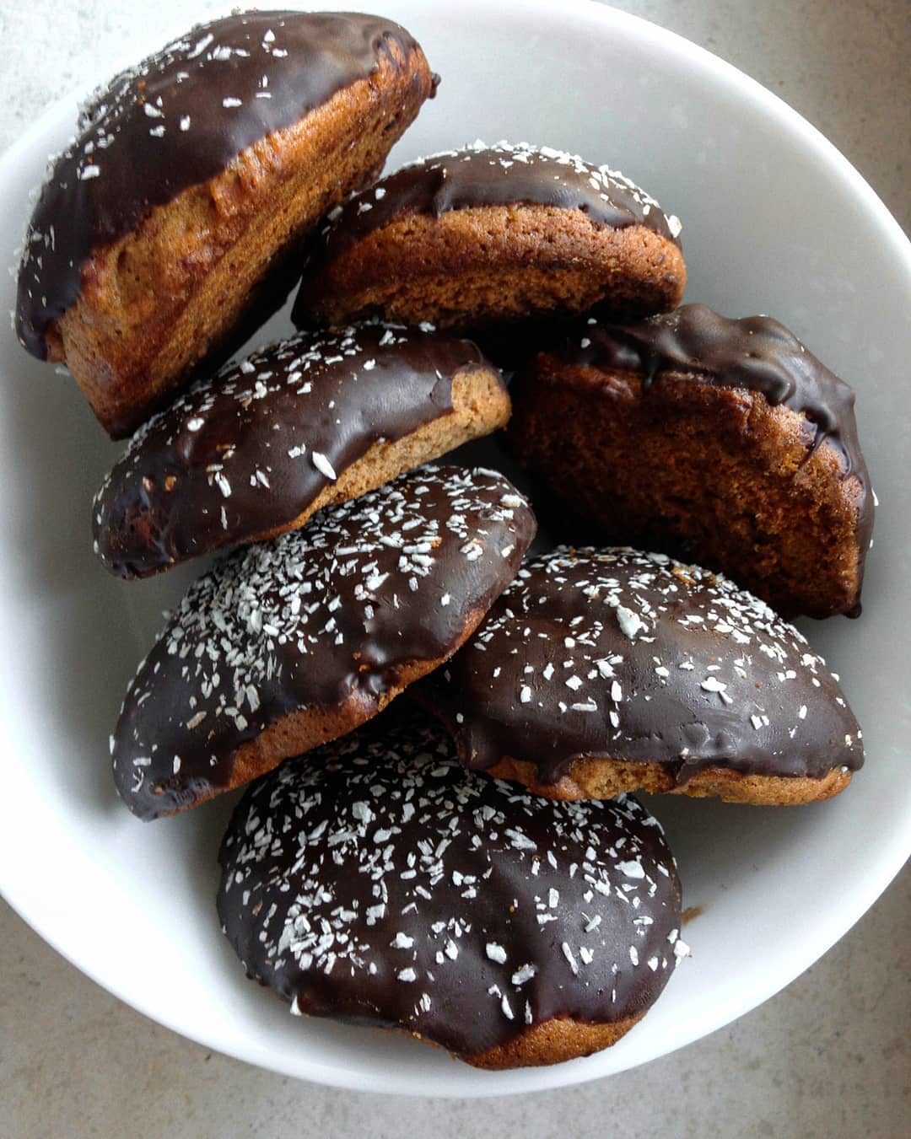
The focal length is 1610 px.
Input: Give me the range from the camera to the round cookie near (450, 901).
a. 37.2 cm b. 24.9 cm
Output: b.
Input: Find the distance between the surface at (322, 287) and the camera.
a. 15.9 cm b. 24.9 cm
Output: b.
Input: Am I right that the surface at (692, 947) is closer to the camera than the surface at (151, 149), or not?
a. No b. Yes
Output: a.
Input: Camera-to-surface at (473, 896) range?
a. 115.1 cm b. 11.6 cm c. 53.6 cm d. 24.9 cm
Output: d.
